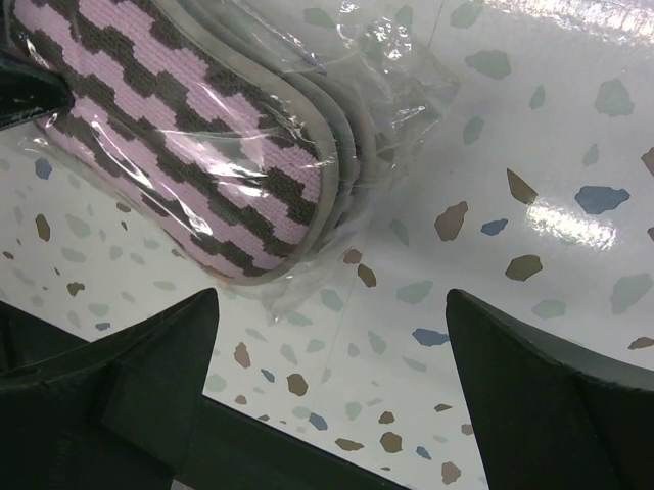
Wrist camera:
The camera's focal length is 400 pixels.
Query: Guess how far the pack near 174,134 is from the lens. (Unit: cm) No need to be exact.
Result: 14 cm
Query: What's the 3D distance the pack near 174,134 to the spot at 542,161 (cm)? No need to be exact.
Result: 14 cm
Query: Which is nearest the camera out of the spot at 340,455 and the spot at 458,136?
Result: the spot at 458,136
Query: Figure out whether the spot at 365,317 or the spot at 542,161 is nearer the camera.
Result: the spot at 542,161
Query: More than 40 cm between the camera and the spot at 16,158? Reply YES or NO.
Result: NO
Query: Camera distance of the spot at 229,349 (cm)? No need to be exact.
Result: 27 cm
